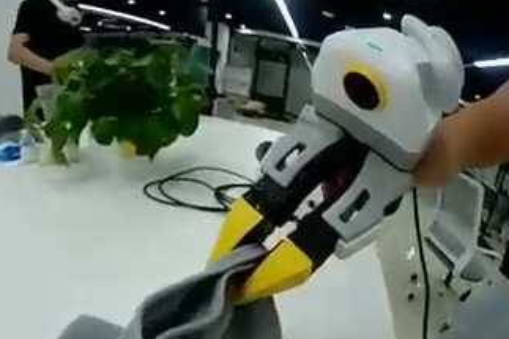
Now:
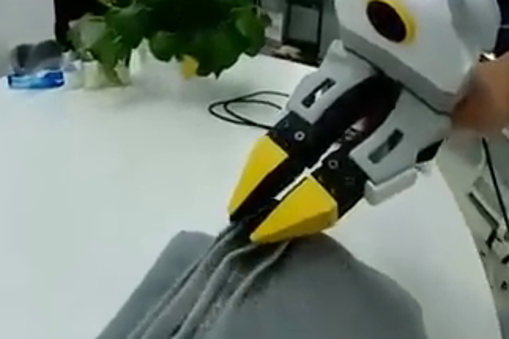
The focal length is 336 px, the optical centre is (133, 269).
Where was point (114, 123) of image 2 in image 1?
[56, 205]
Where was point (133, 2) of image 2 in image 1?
[81, 86]
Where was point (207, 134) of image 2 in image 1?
[141, 214]
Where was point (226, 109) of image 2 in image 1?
[159, 189]
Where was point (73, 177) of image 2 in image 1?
[13, 258]
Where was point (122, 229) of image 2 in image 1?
[43, 307]
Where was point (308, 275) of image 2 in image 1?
moved
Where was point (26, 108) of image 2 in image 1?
out of view
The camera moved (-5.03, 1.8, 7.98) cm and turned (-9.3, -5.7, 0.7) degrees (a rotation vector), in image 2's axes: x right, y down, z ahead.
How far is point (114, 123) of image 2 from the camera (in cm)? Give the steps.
In image 1: (56, 205)
Lens distortion: too large to triangulate
Depth ≈ 47.0 cm
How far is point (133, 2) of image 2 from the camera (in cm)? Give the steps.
In image 1: (81, 86)
Lens distortion: too large to triangulate
Depth ≈ 45.4 cm
